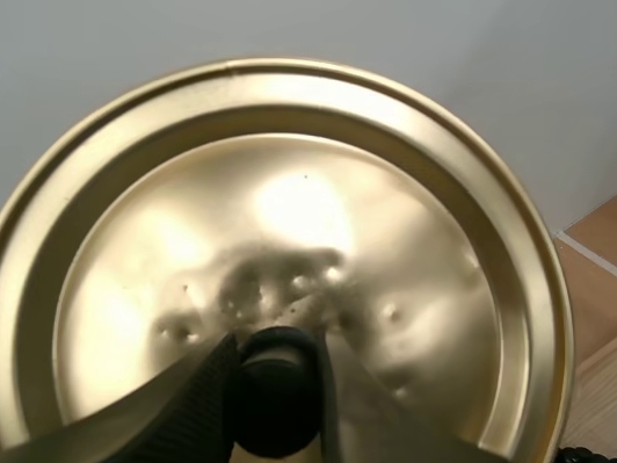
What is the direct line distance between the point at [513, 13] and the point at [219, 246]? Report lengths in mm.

~329 millimeters

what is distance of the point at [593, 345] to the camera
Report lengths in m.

Maybe 0.49 meters.

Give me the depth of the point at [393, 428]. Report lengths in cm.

Depth: 7 centimeters.

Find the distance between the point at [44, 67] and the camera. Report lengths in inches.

Close to 9 inches.

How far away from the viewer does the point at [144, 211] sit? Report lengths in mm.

Roughly 160 millimeters from the viewpoint.

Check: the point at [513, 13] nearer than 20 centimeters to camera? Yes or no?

no

